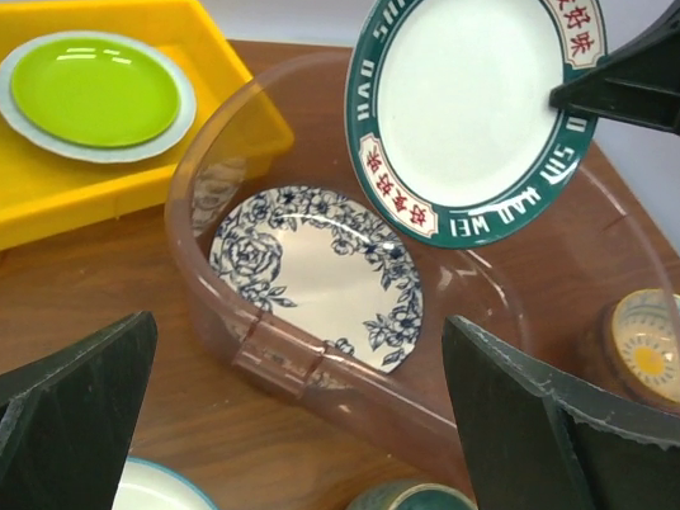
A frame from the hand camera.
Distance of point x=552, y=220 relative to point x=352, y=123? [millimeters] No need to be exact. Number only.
326
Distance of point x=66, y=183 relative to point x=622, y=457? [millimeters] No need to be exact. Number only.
490
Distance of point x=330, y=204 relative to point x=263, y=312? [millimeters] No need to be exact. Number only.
259
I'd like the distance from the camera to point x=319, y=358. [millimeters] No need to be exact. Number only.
283
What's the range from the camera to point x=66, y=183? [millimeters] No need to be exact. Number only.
447
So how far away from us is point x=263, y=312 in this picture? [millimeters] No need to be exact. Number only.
283
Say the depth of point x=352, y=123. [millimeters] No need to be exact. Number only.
285
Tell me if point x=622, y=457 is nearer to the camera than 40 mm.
no
